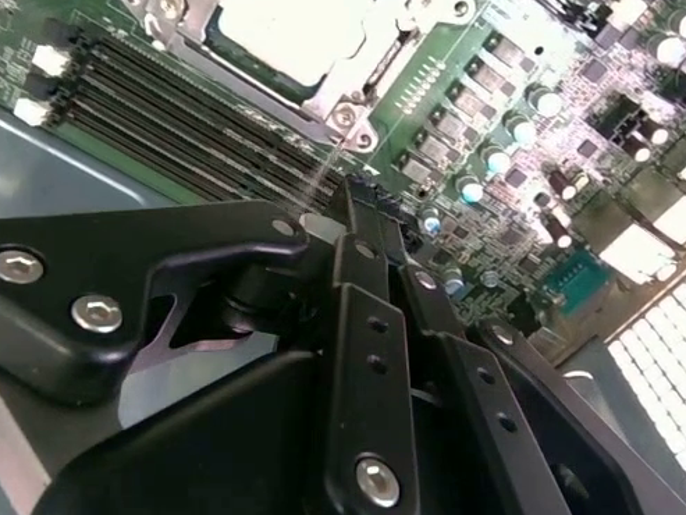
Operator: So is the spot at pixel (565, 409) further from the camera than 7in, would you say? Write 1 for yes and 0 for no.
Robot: 0
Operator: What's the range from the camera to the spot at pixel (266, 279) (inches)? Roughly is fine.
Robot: around 4in
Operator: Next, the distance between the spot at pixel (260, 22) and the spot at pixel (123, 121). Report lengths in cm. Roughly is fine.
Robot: around 6cm
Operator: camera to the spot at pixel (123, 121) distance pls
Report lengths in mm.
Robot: around 199mm
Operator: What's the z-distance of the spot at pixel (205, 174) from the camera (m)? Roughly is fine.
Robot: around 0.21m
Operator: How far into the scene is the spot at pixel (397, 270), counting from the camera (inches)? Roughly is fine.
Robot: around 5in
